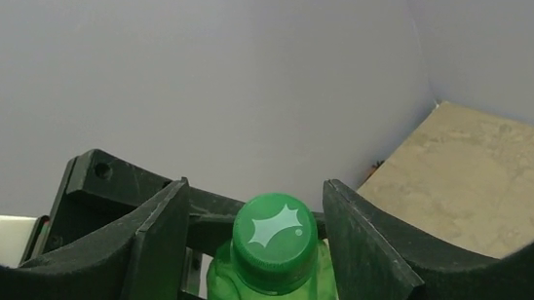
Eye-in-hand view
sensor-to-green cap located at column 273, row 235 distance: 14.1 centimeters
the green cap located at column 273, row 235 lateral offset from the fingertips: Right 0.6 centimeters
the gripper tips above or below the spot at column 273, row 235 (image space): Above
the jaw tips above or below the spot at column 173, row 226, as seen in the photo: Above
